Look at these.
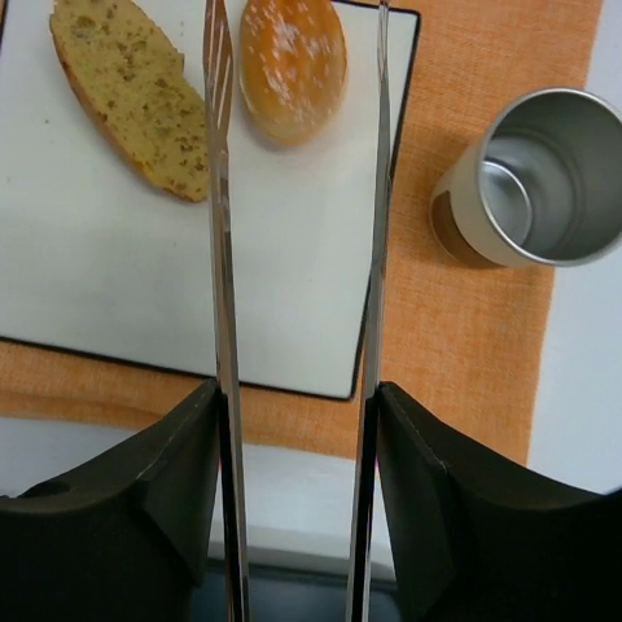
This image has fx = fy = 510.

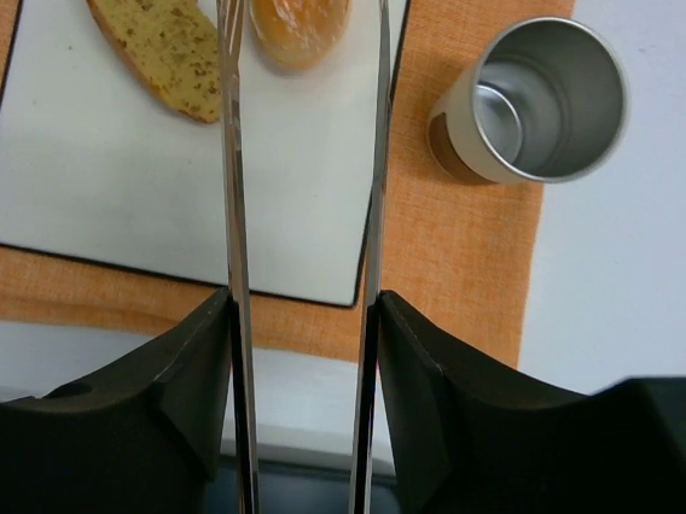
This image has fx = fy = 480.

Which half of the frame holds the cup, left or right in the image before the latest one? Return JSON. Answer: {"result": "right"}
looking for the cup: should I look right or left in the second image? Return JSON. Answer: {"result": "right"}
